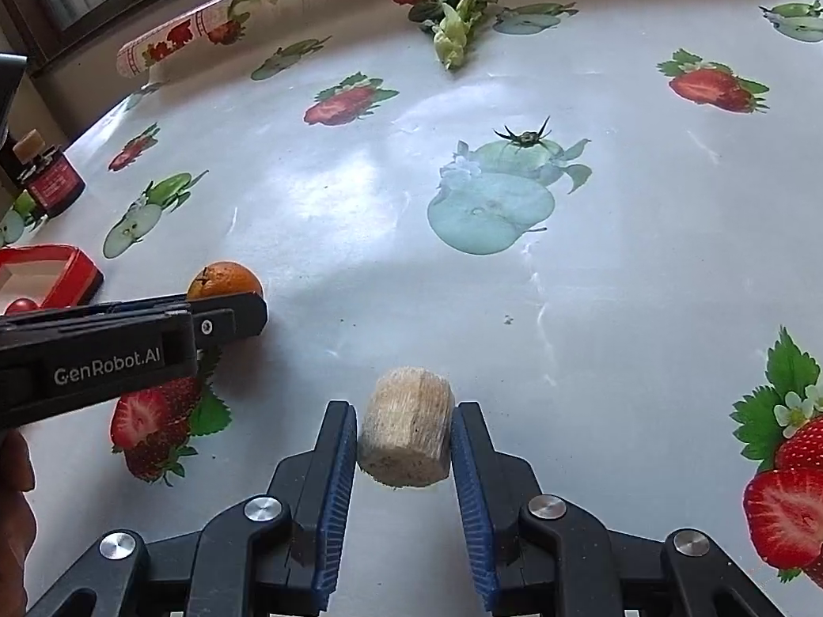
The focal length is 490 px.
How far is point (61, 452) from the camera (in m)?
0.203
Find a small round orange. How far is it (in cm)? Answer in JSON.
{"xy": [226, 276], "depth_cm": 20.9}
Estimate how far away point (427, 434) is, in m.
0.121
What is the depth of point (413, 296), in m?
0.205
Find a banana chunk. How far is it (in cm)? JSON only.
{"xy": [402, 447], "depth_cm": 11.8}
